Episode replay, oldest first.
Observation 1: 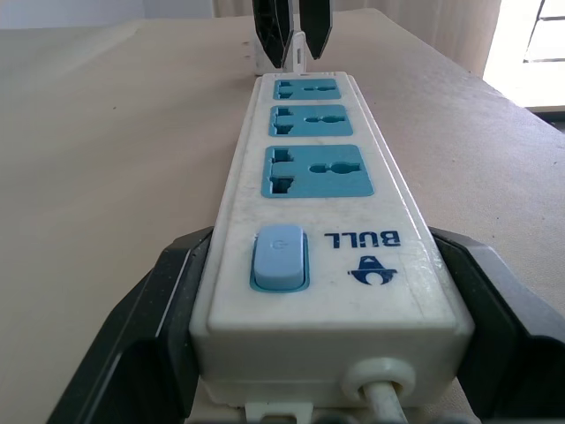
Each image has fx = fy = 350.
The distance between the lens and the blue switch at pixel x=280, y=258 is 74 mm.
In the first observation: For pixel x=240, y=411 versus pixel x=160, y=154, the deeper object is pixel x=160, y=154.
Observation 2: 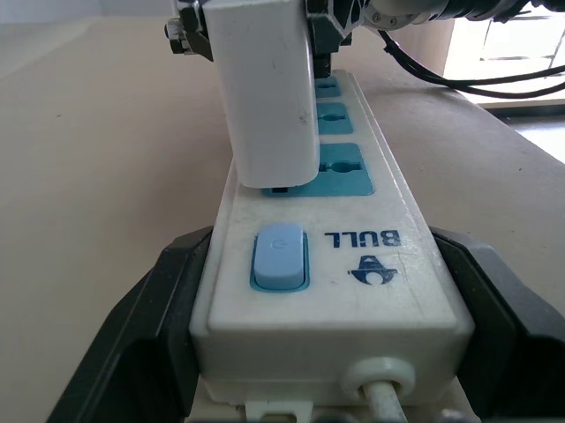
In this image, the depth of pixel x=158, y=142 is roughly 205 mm.
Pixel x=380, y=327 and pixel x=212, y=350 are 33 mm apart.
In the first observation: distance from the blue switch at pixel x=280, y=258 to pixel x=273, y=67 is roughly 257 mm
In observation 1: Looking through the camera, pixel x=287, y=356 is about 70 mm away.
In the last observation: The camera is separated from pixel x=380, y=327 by 66 mm.
